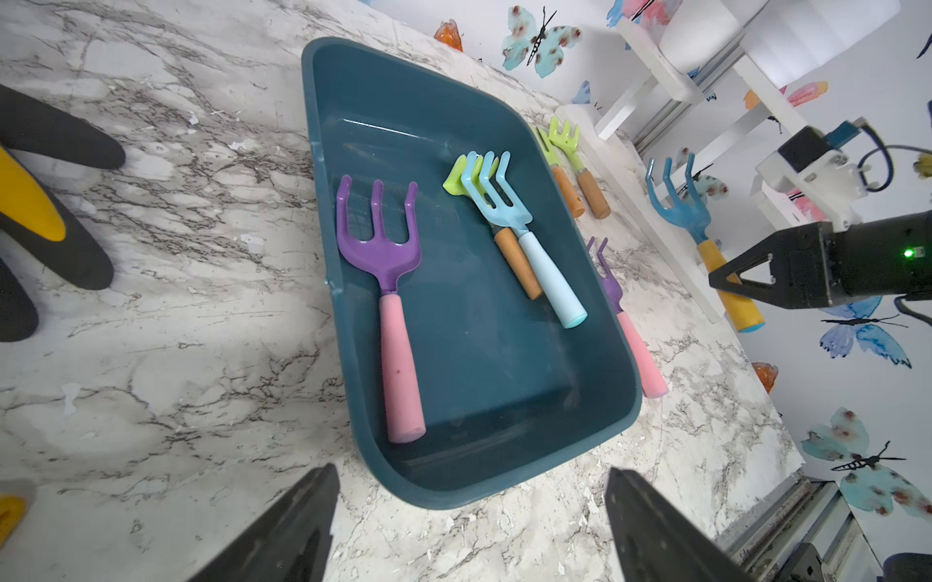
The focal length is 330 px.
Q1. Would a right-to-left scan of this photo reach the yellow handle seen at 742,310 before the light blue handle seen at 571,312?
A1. yes

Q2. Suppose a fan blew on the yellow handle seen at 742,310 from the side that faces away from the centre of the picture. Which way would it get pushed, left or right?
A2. left

